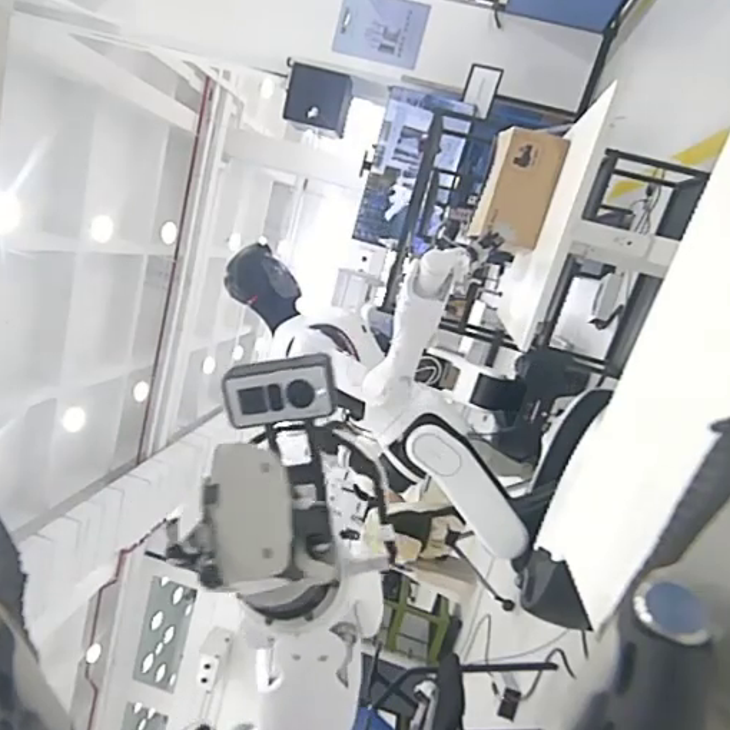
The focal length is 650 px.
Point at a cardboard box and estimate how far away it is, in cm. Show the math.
Location: (527, 159)
Edges: (502, 238), (536, 130)
Span in pixels = sqrt((536 - 502)^2 + (238 - 130)^2) = 113 px
Real span ≈ 28.1 cm
Depth = focal length * real span / span in pixels = 650 * 28.1 / 113 = 161.6 cm
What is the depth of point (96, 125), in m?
5.12
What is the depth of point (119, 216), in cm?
562.1
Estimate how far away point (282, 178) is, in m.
6.08
